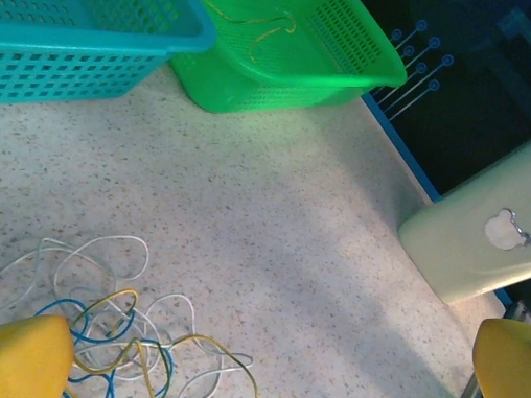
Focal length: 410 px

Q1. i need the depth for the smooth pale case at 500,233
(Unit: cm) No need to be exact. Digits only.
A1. 44

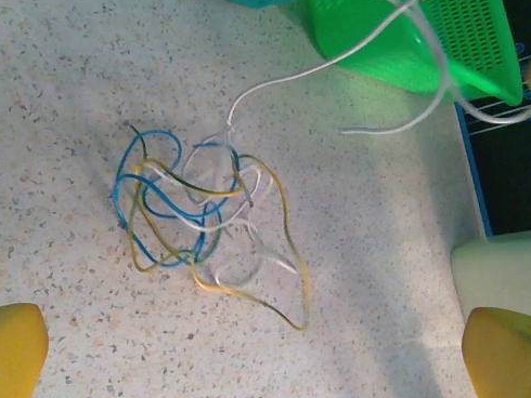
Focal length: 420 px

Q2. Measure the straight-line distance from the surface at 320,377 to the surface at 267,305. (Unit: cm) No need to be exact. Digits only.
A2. 7

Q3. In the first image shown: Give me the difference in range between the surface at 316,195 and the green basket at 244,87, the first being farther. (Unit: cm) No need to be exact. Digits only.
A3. 9

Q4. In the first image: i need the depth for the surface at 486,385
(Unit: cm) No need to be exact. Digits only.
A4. 9

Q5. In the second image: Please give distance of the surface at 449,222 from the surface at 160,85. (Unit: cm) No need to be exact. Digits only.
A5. 43

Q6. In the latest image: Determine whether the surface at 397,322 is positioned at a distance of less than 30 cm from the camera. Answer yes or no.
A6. No

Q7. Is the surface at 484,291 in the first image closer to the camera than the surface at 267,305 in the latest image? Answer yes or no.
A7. No

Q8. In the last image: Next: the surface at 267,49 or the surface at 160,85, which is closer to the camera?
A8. surface at 160,85

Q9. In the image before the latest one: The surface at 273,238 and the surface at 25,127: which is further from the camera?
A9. surface at 273,238

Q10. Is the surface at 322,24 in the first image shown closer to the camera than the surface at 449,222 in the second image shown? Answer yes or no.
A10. No

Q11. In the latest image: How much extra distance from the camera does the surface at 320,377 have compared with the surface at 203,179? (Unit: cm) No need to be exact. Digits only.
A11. 4

